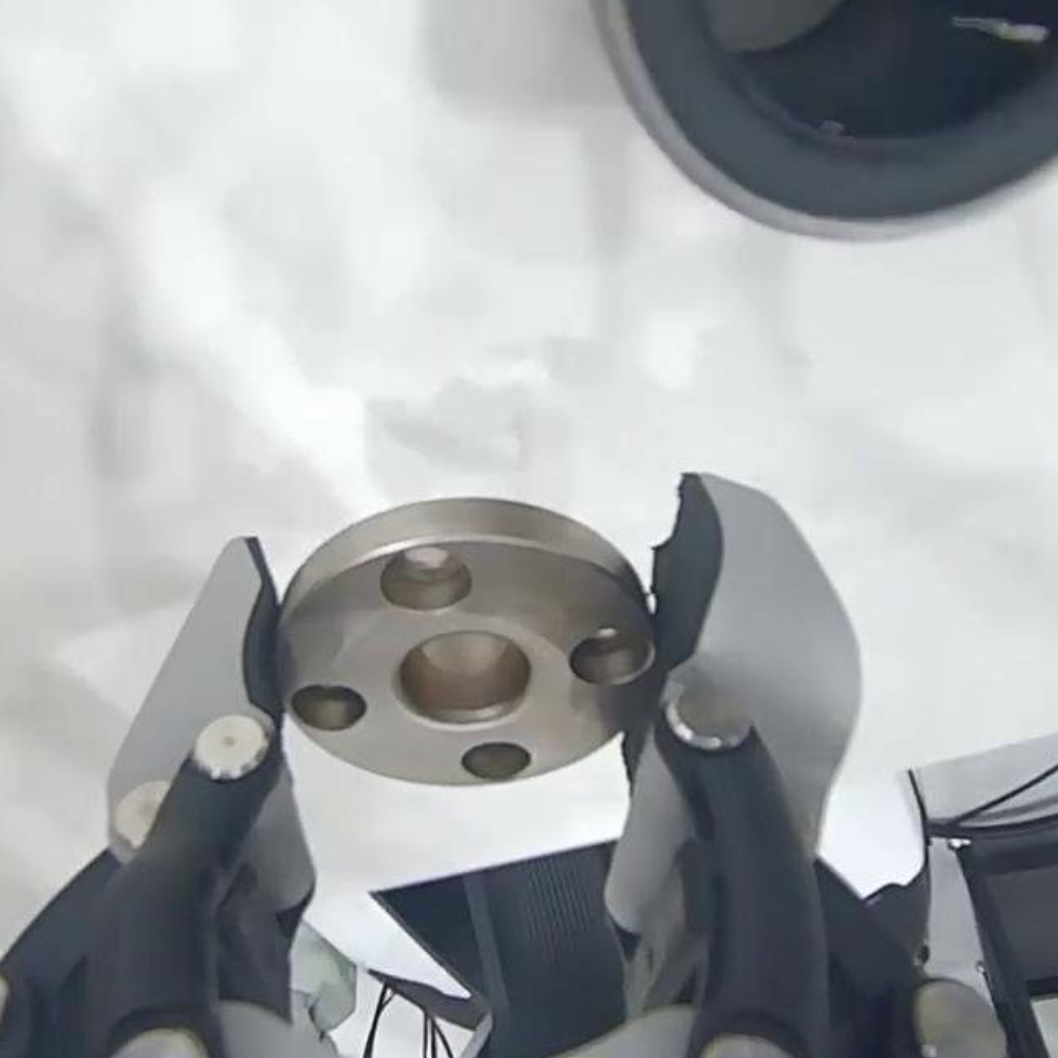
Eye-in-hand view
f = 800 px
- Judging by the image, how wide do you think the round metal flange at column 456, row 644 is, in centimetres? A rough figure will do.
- About 5cm across.
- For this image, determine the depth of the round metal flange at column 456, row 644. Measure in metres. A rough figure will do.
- Somewhere near 0.12m.
